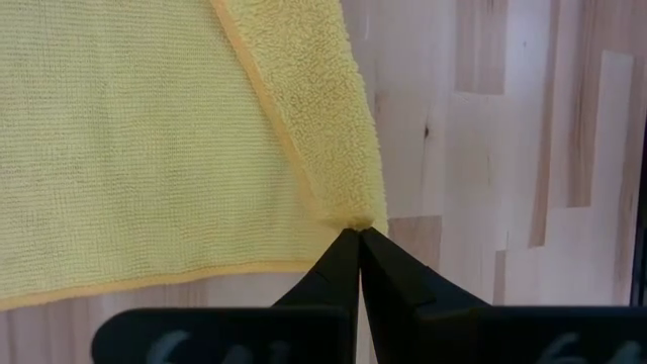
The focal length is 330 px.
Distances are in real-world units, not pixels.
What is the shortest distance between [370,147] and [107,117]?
11.0cm

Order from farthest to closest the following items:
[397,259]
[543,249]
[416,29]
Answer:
[543,249]
[416,29]
[397,259]

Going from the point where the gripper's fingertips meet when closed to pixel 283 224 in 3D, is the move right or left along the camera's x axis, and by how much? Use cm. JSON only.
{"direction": "left", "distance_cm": 3.1}

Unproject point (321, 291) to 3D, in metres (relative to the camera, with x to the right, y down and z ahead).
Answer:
(-0.001, 0.021, 0.063)

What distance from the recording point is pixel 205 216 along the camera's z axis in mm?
151

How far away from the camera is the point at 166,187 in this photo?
0.14 metres

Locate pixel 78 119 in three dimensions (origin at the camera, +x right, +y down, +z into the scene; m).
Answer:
(-0.100, -0.026, 0.130)

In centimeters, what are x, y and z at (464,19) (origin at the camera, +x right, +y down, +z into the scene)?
(8.1, -9.7, 19.1)

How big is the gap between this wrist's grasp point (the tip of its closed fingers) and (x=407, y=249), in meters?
0.09

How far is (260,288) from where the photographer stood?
0.17 m

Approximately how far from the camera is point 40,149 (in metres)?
0.13

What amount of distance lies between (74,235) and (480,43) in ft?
0.76

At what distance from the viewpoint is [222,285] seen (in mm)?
159

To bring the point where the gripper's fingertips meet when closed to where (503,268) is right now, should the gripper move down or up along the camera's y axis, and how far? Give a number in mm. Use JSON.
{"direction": "down", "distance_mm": 36}

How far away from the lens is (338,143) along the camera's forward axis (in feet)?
0.48

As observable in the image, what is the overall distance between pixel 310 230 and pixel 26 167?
0.387 feet

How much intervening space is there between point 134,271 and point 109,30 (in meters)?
0.10

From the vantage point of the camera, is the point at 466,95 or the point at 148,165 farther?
the point at 466,95

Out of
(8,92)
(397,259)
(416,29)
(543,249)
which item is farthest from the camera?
(543,249)

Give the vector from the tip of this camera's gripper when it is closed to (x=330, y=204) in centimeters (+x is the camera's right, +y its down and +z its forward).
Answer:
(-0.9, -1.0, 4.1)

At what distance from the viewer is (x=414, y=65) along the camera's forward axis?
183mm

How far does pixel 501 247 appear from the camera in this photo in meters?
0.21

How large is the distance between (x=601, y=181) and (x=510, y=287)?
4.27 inches

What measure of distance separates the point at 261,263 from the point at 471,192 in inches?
5.24

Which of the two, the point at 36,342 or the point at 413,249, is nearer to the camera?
the point at 36,342

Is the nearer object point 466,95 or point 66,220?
point 66,220

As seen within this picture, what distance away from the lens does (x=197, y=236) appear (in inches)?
5.92
